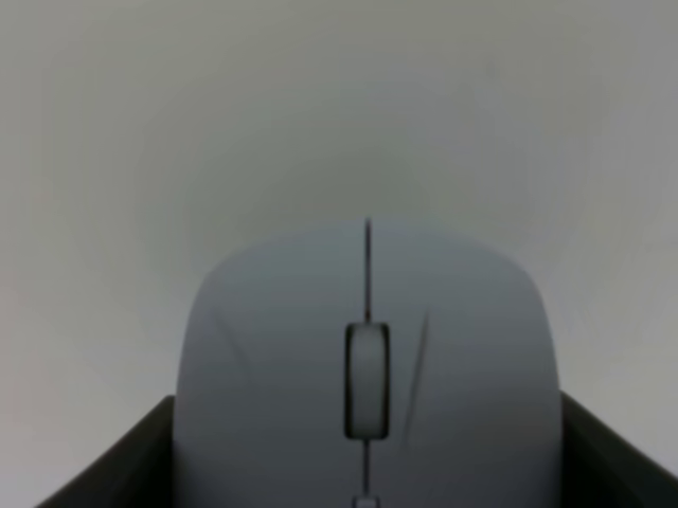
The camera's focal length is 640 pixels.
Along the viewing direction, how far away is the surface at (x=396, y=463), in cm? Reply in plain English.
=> The surface at (x=396, y=463) has a depth from the camera of 8.8 cm.
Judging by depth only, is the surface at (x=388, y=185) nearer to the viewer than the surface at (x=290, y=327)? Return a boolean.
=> False
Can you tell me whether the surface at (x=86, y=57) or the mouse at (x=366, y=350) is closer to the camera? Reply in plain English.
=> Weighing the surface at (x=86, y=57) against the mouse at (x=366, y=350) for camera distance, the nearer is the mouse at (x=366, y=350).
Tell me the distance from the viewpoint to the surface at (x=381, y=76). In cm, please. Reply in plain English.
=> From where the picture was taken, the surface at (x=381, y=76) is about 16.1 cm away.
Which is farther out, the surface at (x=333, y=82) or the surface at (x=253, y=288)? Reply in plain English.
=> Of the surface at (x=333, y=82) and the surface at (x=253, y=288), the one with the larger depth is the surface at (x=333, y=82).
